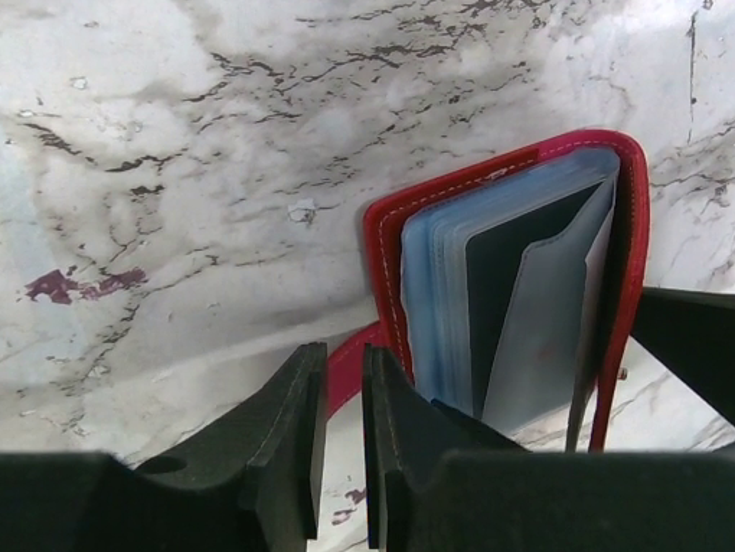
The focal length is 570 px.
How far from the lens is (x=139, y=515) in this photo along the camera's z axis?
0.039m

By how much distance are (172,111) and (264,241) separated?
1.55 inches

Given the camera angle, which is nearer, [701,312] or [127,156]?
[127,156]

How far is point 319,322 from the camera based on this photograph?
16.7cm

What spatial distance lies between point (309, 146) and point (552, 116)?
0.075 meters

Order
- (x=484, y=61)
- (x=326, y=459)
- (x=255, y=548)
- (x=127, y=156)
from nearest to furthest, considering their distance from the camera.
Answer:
(x=255, y=548), (x=127, y=156), (x=484, y=61), (x=326, y=459)

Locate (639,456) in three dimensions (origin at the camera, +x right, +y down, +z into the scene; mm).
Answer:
(16, 11, 33)

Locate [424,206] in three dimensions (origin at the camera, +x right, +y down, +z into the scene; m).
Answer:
(0.016, -0.019, 0.159)

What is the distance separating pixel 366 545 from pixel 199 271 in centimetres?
15.1

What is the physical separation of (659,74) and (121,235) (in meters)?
0.164

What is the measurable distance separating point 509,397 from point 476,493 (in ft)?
0.541

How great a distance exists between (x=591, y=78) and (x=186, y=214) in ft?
0.397

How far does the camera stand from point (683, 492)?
0.104ft

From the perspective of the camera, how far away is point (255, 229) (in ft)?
0.474

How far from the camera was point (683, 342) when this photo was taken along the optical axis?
0.638 ft

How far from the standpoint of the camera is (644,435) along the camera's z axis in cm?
29.1

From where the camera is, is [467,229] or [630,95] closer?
[467,229]

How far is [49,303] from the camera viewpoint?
131 mm

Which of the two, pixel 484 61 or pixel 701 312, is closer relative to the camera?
pixel 484 61

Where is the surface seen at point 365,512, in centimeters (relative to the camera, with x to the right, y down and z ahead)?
(-0.1, 9.4, 22.2)

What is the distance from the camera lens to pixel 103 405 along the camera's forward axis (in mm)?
150

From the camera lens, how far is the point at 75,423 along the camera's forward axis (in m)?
0.150

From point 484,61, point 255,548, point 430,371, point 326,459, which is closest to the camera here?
point 255,548
